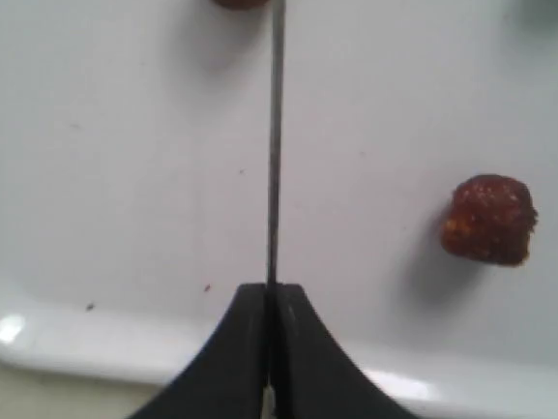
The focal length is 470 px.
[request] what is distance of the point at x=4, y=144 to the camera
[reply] Around 0.140 meters.
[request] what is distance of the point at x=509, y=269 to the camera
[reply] Around 0.152 meters.
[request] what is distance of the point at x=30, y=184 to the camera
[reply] Around 0.144 meters.
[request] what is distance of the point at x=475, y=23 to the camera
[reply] Around 0.129 meters.
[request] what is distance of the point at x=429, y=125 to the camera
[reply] Around 0.137 meters.
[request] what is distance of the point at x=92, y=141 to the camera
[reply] Around 0.139 meters.
